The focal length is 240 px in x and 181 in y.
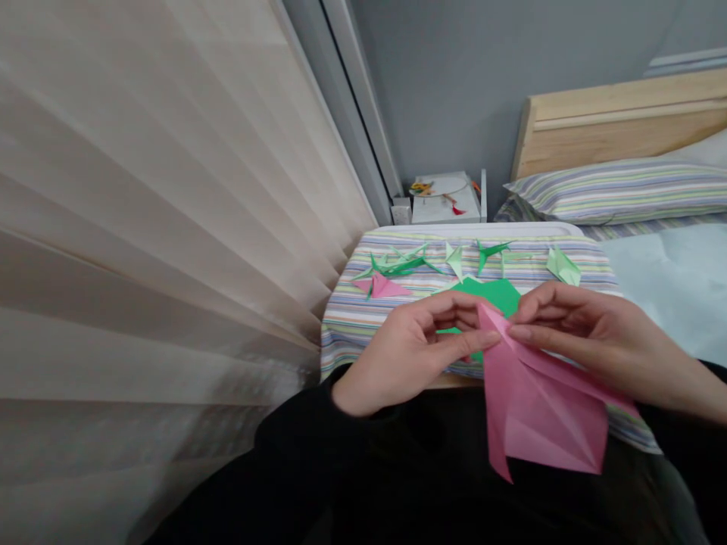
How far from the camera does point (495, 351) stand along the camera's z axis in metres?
0.158

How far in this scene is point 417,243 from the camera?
52.7 cm

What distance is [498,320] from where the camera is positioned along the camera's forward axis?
0.158 metres

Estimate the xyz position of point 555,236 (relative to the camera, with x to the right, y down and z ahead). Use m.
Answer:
(0.397, -0.100, 0.424)

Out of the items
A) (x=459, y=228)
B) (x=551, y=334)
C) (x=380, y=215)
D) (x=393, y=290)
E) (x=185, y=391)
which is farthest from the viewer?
(x=380, y=215)

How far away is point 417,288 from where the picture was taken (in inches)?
17.00

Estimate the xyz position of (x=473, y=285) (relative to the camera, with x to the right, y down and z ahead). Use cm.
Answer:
(19.8, 3.1, 40.1)

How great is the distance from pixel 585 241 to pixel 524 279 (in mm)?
188

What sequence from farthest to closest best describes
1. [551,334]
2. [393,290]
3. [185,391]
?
[393,290], [185,391], [551,334]

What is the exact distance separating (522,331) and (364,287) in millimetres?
344

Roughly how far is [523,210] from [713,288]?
2.329 feet

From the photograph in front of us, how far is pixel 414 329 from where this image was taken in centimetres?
16.8

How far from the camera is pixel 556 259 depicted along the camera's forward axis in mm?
369

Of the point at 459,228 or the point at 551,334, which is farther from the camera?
the point at 459,228

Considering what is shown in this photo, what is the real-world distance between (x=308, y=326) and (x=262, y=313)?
0.088m

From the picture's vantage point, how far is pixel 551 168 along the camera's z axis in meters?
0.880

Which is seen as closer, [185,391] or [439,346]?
[439,346]

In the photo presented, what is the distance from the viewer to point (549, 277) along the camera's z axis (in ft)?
1.203

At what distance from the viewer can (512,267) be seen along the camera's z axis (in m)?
0.404

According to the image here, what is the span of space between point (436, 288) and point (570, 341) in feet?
0.955

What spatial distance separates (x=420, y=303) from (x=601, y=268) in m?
0.410

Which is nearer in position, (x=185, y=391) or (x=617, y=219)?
(x=185, y=391)

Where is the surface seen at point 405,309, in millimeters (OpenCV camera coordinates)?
(32, 37, 175)
